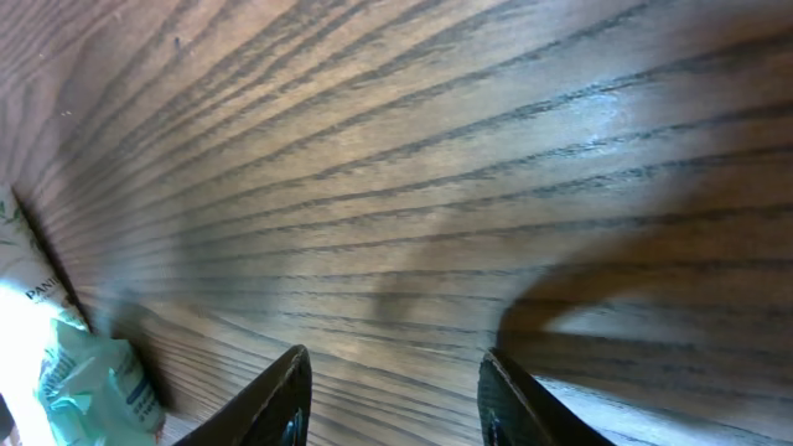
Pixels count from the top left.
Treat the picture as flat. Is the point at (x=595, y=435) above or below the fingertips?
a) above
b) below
b
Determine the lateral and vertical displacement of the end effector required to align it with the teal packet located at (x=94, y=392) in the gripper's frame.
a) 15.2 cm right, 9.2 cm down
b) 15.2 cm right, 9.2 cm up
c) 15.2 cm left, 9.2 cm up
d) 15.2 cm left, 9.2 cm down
d
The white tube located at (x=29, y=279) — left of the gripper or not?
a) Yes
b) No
a
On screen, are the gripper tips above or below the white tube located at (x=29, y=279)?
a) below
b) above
a
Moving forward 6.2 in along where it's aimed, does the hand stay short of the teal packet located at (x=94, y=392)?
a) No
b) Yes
a
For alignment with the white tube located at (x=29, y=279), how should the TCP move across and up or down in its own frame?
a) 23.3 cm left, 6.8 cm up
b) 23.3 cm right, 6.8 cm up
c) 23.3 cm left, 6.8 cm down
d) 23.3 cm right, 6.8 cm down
c
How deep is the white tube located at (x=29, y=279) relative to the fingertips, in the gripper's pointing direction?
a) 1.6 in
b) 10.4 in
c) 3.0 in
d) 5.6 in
d
